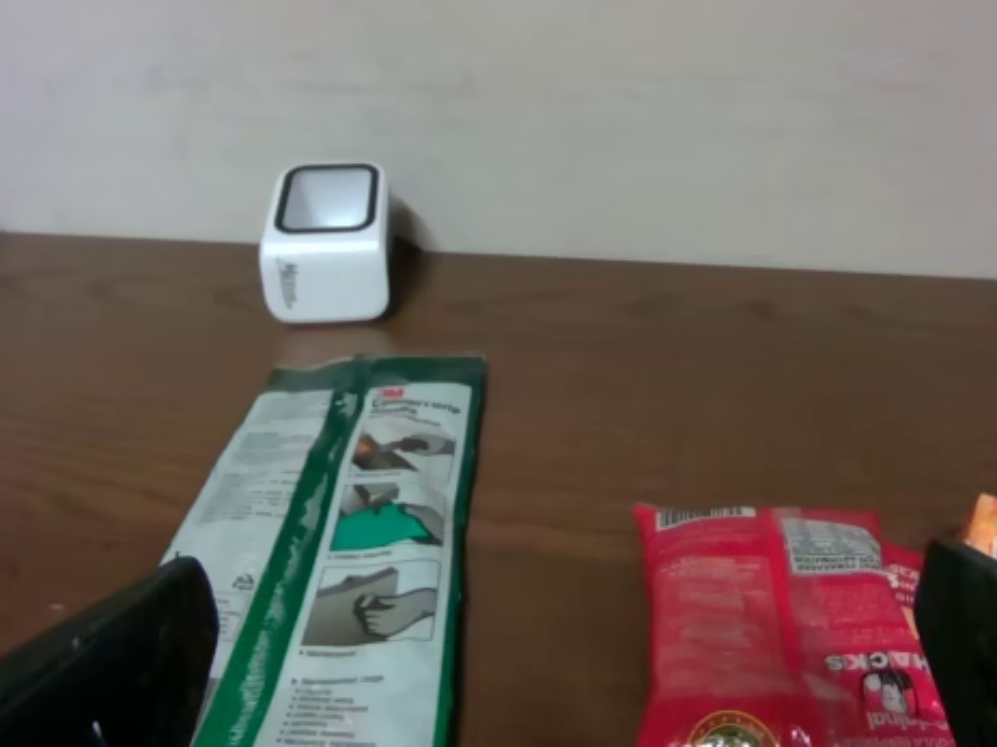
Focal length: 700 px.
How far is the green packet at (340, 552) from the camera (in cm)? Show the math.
Physical size ≈ 12.8 cm
Edges: (169, 552), (459, 552)
Size in the image = 459 - 169 = 290 px
Depth = focal length × physical size / size in the image = 700 × 12.8 / 290 = 30.9 cm
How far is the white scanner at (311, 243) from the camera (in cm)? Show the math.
Physical size ≈ 8.6 cm
Edges: (261, 243), (388, 243)
Size in the image = 388 - 261 = 127 px
Depth = focal length × physical size / size in the image = 700 × 8.6 / 127 = 47.4 cm
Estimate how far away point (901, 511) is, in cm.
34.8
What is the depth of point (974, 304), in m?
0.542
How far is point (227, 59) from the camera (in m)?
0.553
